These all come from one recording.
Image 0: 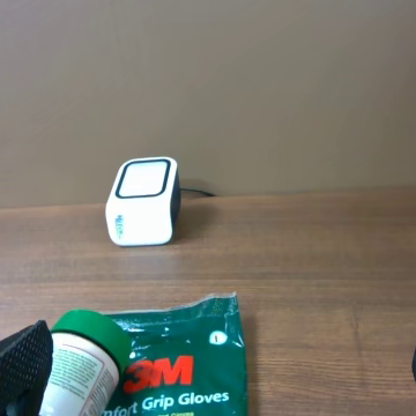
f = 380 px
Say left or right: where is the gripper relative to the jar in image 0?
right
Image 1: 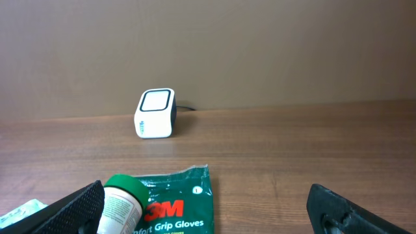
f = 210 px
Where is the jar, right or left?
left
